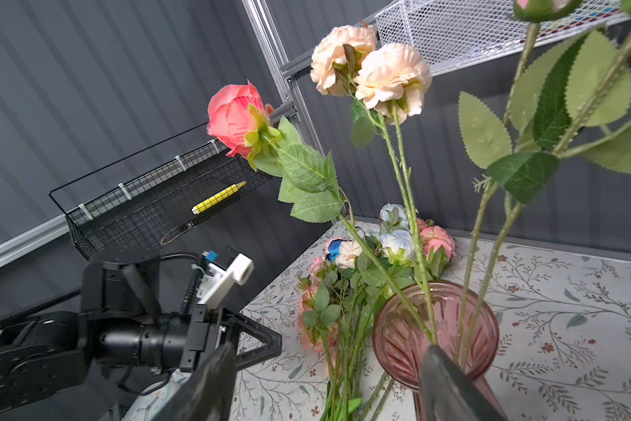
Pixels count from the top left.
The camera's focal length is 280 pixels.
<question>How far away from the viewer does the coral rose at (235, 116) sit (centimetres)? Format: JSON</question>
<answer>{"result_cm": 28.2}</answer>
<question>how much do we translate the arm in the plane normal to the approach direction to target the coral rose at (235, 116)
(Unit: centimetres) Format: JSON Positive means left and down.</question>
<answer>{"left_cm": 9.0, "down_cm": -3.2}</answer>
